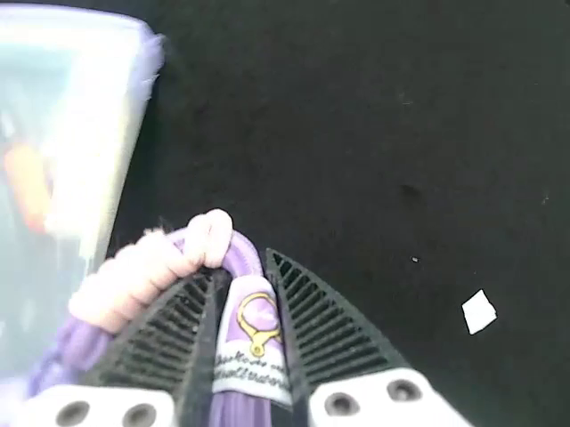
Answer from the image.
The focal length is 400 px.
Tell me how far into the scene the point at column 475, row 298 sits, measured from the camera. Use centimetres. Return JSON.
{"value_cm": 27.7}

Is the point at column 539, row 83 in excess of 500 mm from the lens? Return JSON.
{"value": false}

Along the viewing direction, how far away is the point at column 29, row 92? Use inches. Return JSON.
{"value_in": 8.4}

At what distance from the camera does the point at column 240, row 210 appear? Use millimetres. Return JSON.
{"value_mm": 251}

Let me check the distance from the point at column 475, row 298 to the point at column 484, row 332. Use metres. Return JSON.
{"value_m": 0.023}

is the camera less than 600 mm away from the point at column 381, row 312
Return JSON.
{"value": true}

